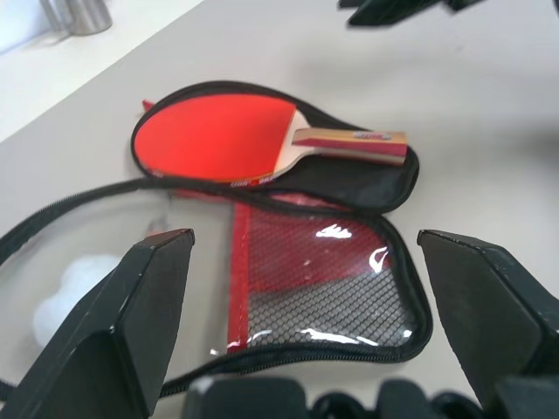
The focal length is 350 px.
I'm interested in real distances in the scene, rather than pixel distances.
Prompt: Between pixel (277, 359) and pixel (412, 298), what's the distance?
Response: 9.7 cm

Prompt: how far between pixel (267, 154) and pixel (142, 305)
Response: 24.2 cm

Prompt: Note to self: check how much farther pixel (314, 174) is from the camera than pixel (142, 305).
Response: 22.1 cm

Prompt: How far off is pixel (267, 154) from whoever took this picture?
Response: 29.8 cm

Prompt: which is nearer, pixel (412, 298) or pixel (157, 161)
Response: Pixel (412, 298)

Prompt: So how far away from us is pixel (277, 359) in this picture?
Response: 17.4 cm

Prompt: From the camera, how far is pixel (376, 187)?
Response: 27.4 cm

